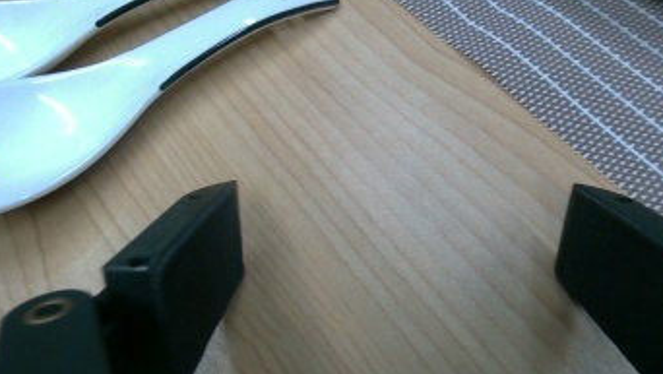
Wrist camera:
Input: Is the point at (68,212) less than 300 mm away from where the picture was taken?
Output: yes
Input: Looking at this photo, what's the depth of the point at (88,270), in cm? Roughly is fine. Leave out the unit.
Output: 11
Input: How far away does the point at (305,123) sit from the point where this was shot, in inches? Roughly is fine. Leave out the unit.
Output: 5
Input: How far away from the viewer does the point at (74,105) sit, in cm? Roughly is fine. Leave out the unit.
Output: 12
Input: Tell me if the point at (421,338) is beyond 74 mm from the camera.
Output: yes
